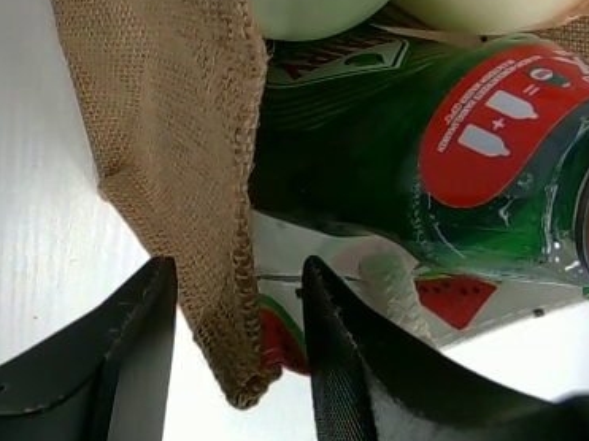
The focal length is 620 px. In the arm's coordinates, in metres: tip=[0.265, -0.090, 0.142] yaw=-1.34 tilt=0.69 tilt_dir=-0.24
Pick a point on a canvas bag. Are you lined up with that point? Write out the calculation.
Canvas bag: at (164, 48)
Spot straight below the gripper: (234, 272)
Offset right in the image ≈ -0.008 m
Offset up in the image ≈ 0.052 m
Image right, in the arm's axes = (cos(yaw), sin(yaw)) = (cos(-1.34), sin(-1.34)) = (0.229, -0.973)
Image up, in the arm's axes = (-sin(yaw), cos(yaw)) = (0.973, 0.229)
Move = offset right × image right + offset up × image up = -0.008 × (0.229, -0.973) + 0.052 × (0.973, 0.229) = (0.049, 0.020) m
New position = tip + move = (0.265, -0.090) + (0.049, 0.020) = (0.314, -0.070) m
Length of the move = √(0.049² + 0.020²) = 0.053 m
Lined up (within 0.02 m)? 0.053 ≥ 0.02, so no
